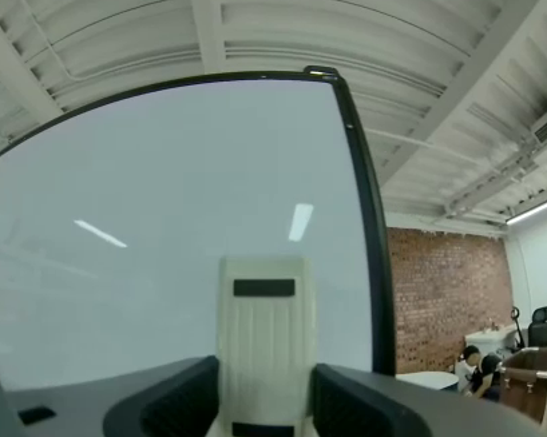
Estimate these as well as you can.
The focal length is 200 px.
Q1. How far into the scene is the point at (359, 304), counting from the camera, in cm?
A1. Approximately 13.4 centimetres.

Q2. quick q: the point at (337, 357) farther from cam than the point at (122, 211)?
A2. No.

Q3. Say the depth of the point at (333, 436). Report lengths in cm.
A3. Approximately 6.0 centimetres.

